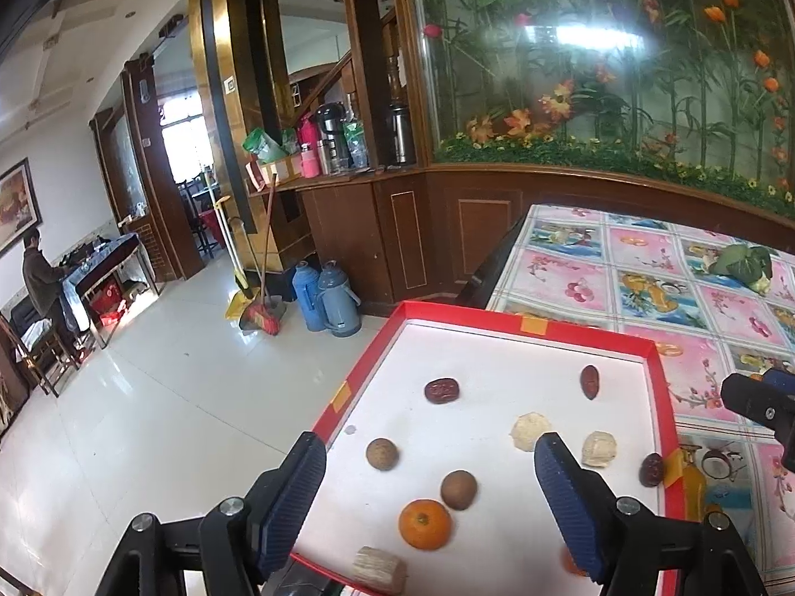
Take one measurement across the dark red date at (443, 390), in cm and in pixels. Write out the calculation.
Physical size ≈ 2.9 cm
Opposite edges: (424, 393), (459, 389)
Size in the image = sqrt((459 - 424)^2 + (393 - 389)^2) = 35 px
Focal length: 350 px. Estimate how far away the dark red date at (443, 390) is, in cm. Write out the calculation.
Depth = focal length * physical size / size in the image = 350 * 2.9 / 35 = 29.0 cm
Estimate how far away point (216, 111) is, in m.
1.390
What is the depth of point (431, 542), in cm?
17.7
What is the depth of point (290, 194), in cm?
183.4
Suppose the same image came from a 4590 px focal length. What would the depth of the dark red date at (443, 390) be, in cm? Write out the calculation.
Depth = focal length * physical size / size in the image = 4590 * 2.9 / 35 = 380.3 cm
